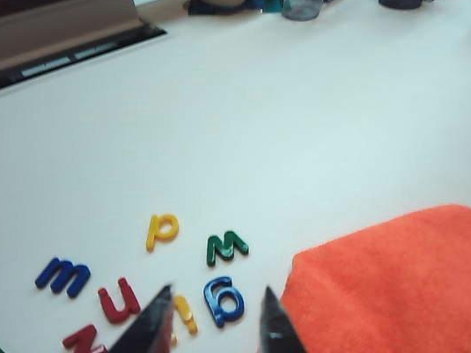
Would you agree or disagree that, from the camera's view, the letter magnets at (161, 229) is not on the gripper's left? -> disagree
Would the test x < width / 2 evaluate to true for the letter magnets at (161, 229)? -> yes
